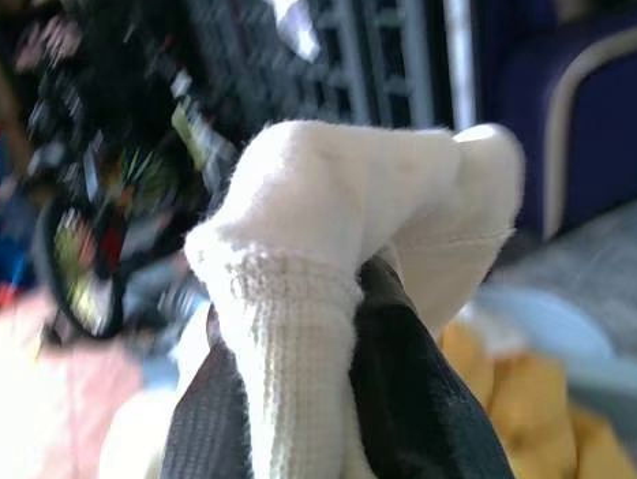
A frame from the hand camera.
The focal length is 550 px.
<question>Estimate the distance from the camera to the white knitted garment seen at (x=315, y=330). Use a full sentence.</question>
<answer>Relative to the camera, the white knitted garment seen at (x=315, y=330) sits at a depth of 5.9 cm.</answer>
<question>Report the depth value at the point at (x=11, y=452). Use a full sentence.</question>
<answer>The depth of the point at (x=11, y=452) is 97.7 cm.</answer>
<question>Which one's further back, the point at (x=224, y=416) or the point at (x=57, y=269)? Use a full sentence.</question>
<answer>Of the point at (x=224, y=416) and the point at (x=57, y=269), the more distant from the viewpoint is the point at (x=57, y=269).</answer>
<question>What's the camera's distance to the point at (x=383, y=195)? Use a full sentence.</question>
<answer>The point at (x=383, y=195) is at a depth of 8.1 cm.</answer>
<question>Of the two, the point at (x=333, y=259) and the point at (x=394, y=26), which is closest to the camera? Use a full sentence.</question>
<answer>The point at (x=333, y=259) and the point at (x=394, y=26) differ in depth, and the closer of them is the point at (x=333, y=259).</answer>
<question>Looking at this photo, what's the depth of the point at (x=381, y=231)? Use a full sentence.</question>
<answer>The point at (x=381, y=231) lies at roughly 8.1 cm from the camera.</answer>
